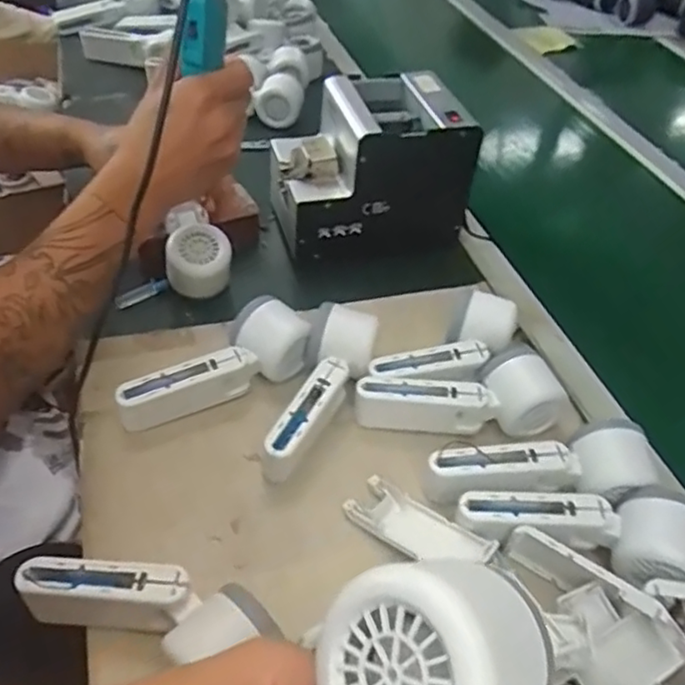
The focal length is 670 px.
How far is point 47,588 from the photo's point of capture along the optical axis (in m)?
0.39

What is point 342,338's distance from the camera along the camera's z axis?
557 millimetres

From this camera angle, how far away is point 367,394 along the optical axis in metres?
0.53

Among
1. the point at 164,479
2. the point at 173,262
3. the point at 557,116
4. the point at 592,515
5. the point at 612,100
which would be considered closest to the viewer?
the point at 592,515

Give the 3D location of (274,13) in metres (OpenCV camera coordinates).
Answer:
(-0.108, -0.525, 1.066)

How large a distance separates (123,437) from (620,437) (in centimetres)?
37.5

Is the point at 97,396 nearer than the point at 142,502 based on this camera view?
No

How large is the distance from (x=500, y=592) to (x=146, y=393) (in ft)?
1.17

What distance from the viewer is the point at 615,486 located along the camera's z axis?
477 mm

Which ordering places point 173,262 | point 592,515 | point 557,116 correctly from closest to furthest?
point 592,515 < point 173,262 < point 557,116

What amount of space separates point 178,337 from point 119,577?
0.25 m

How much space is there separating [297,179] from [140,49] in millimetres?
496

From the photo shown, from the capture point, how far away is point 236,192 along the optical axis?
0.69 meters

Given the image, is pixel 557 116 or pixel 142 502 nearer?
pixel 142 502

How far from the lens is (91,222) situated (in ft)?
1.63

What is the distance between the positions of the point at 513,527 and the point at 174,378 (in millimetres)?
272

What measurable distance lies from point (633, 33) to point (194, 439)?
1.24 m

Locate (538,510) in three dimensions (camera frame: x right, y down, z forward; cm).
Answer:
(13.6, 11.6, 46.2)

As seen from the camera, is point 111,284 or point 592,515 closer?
point 592,515

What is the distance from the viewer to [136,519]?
480 mm

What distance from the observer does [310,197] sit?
2.130ft

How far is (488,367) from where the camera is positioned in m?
0.55

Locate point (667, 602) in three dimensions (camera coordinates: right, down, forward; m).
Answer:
(0.211, 0.169, 0.434)
